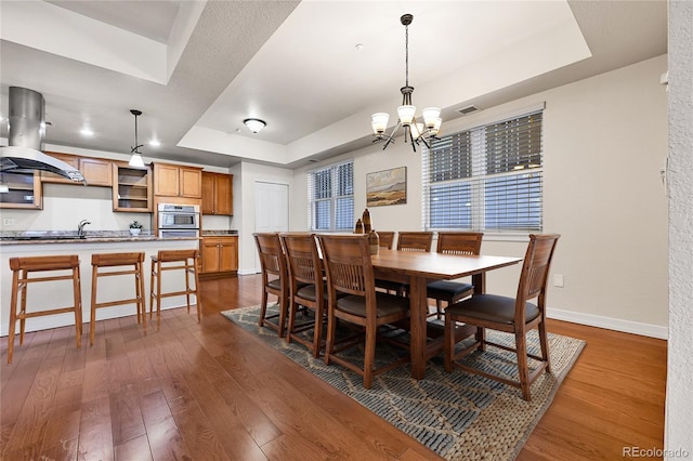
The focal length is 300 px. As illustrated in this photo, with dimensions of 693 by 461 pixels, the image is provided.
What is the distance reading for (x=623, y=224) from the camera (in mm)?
2709

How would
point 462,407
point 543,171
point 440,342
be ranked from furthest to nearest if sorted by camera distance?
point 543,171
point 440,342
point 462,407

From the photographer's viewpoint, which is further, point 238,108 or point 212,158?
point 212,158

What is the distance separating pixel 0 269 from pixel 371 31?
3.96 metres

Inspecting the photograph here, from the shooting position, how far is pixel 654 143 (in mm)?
2531

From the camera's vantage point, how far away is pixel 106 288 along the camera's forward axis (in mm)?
3168

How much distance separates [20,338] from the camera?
8.29ft

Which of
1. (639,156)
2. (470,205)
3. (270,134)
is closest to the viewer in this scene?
(639,156)

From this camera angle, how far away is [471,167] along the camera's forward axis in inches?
149

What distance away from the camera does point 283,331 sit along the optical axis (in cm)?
270

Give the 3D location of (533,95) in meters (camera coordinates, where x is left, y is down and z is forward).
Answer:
(-2.03, -1.46, 3.23)

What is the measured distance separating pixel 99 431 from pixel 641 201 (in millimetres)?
4162

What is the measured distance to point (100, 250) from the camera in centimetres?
312

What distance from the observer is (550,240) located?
1.78 metres

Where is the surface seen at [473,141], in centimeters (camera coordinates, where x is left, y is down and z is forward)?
(-162, -114, 379)

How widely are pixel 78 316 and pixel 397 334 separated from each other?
8.84 feet

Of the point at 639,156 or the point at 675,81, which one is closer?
the point at 675,81

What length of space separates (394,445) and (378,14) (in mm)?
2971

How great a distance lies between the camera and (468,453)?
1.28m

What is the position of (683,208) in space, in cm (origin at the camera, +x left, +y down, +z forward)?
(-59, -4, 52)

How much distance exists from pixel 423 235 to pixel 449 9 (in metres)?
2.02

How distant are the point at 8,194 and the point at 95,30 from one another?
3568 millimetres

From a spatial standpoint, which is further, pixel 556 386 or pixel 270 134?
pixel 270 134
